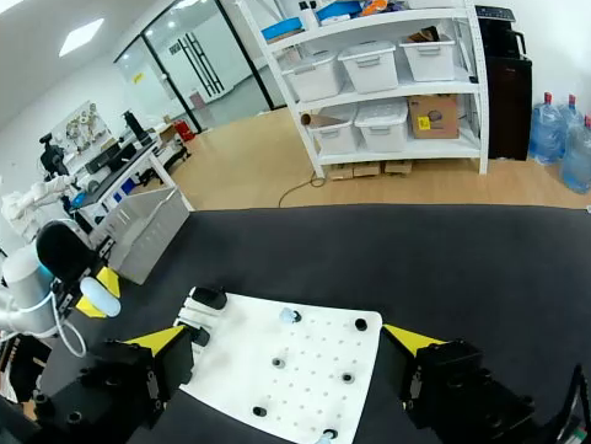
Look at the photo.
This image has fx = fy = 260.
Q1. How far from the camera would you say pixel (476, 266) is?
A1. roughly 10.0 in

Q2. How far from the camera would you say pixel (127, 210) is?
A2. roughly 28.4 in

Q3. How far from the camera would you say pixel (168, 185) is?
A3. roughly 78.1 in

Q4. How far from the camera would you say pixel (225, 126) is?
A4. roughly 156.5 in

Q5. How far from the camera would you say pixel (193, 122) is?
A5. roughly 168.0 in

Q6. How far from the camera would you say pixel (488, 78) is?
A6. roughly 40.9 in

